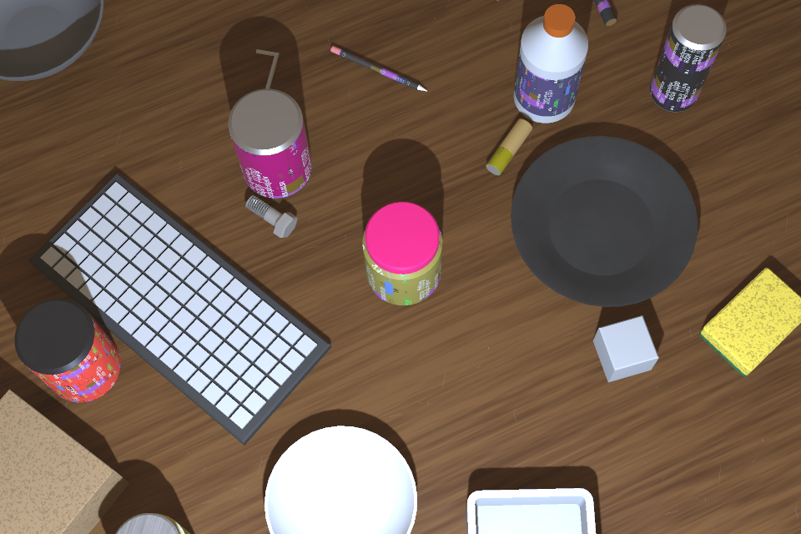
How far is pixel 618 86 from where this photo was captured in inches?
51.06

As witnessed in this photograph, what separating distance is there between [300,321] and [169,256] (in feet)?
0.50

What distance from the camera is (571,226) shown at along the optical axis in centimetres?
123.4

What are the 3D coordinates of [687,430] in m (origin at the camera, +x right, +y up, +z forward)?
(0.281, -0.160, 1.158)

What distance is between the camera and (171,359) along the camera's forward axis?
1.18 meters

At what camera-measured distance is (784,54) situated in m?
1.31

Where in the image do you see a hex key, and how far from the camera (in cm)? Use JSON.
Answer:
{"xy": [273, 65], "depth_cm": 130.9}

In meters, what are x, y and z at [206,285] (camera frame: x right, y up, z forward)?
(-0.197, -0.019, 1.203)

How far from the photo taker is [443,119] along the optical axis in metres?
1.29

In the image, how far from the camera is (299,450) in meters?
1.13

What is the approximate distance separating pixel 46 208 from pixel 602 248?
0.59 meters

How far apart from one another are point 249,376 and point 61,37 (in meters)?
0.46

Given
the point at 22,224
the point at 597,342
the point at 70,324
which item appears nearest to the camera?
the point at 70,324

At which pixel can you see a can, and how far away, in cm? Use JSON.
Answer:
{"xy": [270, 143], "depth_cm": 115.6}

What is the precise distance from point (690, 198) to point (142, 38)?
0.63 metres

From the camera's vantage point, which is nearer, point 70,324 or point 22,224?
point 70,324

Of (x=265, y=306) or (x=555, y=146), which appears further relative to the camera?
(x=555, y=146)

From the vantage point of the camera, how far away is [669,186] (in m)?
1.23

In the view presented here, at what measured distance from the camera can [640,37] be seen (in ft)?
4.33
